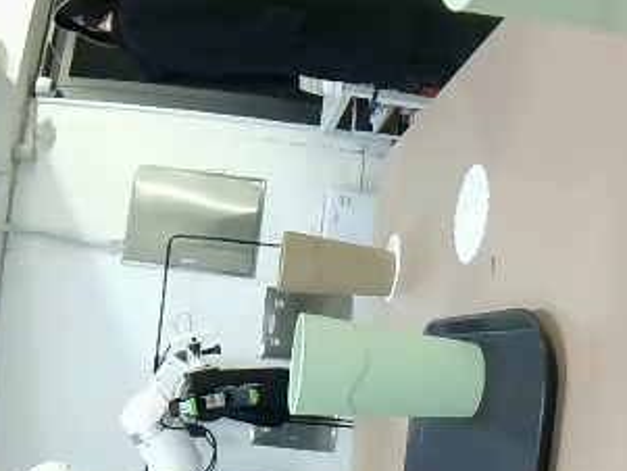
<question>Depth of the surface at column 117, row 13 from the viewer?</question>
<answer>roughly 2.47 m</answer>
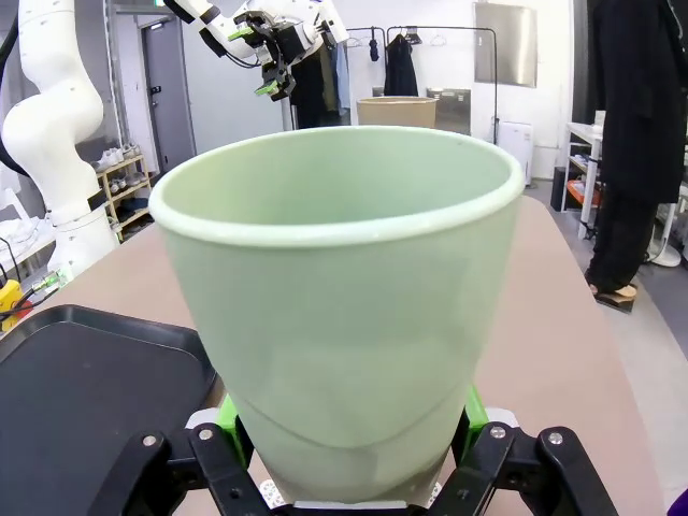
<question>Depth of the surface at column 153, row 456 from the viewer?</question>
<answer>roughly 0.08 m</answer>
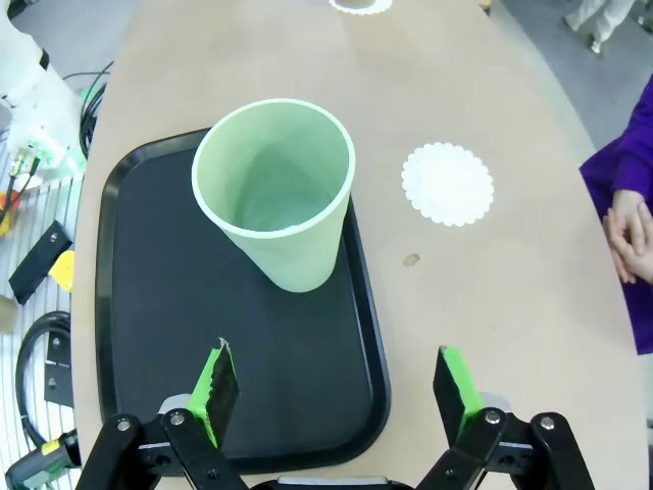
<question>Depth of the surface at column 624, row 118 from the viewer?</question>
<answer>roughly 1.41 m</answer>
